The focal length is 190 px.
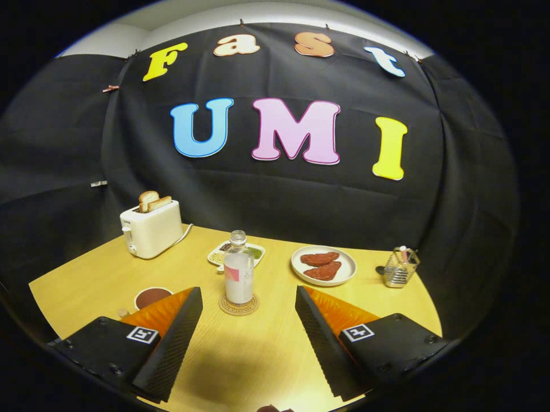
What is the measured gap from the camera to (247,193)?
75.2 cm

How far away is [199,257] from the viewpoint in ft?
1.720

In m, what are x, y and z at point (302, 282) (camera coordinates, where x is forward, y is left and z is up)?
(0.432, -0.074, -0.217)

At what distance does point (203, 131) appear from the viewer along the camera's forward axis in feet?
2.297

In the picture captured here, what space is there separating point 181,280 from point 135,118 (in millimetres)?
995

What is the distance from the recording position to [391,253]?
0.595m

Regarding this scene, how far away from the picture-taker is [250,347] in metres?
0.234

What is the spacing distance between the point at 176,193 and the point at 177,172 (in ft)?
0.373

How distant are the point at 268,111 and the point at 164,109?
525 millimetres

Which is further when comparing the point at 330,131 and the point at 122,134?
the point at 122,134

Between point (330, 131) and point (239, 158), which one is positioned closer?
point (330, 131)

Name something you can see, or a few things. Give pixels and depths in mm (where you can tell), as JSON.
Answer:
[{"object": "wire holder", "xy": [400, 267]}, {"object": "white toaster", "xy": [152, 229], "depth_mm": 477}, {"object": "clear bottle", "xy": [239, 269]}, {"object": "white plate", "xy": [323, 265], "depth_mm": 502}, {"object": "wooden table", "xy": [247, 354]}, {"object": "round woven coaster", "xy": [239, 309], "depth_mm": 329}]

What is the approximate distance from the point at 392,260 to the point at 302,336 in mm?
350

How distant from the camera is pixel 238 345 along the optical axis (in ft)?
0.773

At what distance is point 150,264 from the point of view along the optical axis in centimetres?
45.3

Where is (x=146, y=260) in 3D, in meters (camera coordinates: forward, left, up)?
(0.470, 0.400, -0.198)

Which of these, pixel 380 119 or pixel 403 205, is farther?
pixel 403 205

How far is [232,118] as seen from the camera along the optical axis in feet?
2.203
